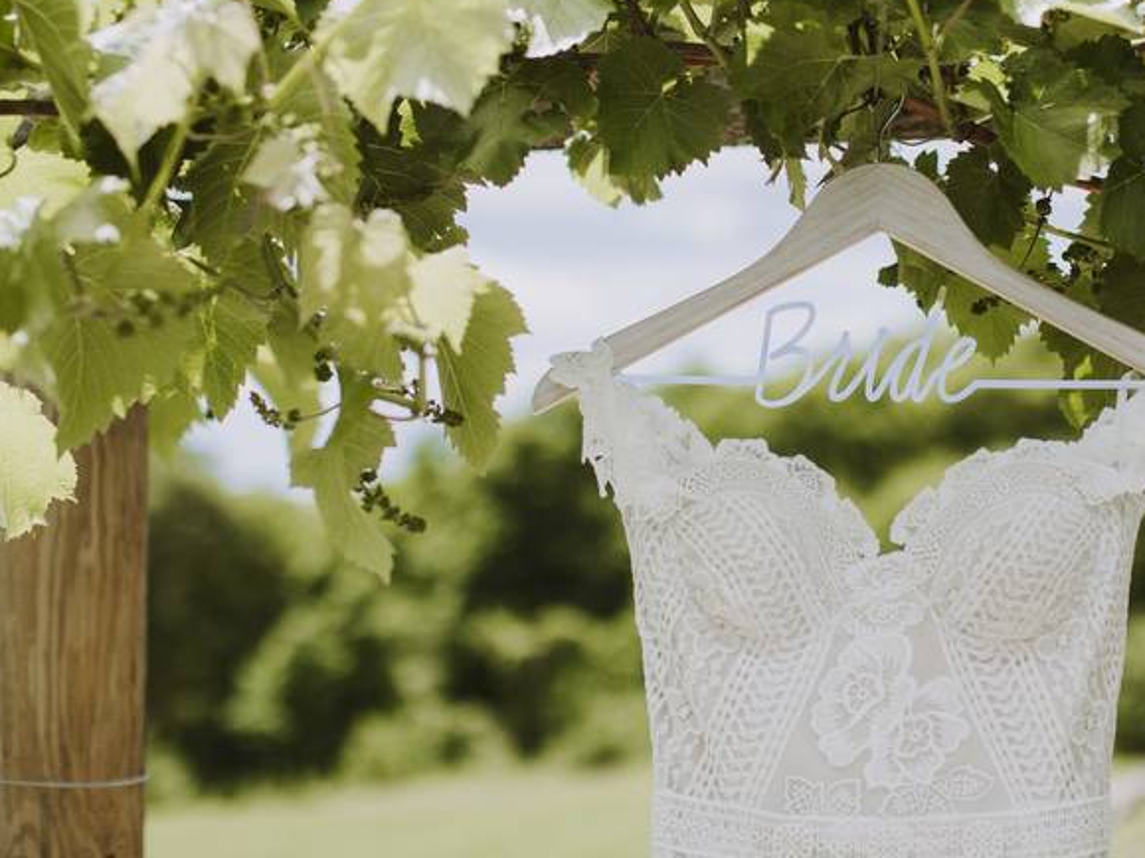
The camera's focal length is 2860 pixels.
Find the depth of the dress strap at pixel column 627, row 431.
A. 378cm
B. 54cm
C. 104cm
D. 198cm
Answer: D
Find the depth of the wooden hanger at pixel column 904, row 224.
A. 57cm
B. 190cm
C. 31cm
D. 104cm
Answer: B
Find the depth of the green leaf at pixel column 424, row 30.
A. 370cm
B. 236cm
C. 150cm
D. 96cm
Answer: C
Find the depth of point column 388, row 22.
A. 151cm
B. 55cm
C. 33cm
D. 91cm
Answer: A
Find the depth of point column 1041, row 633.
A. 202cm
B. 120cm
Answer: A
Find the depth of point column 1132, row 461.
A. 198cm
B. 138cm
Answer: A
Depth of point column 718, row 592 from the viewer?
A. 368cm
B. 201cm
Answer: B
